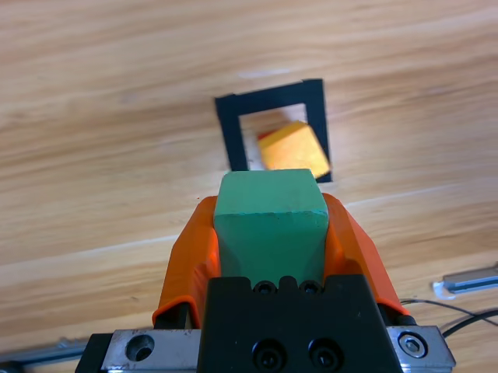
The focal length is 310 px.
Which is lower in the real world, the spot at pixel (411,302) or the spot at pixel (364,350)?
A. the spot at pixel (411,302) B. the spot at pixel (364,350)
A
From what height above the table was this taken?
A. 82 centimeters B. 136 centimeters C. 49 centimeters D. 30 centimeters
D
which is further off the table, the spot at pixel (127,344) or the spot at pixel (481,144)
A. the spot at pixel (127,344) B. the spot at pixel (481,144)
A
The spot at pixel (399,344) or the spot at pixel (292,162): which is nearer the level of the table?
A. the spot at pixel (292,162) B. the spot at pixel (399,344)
A
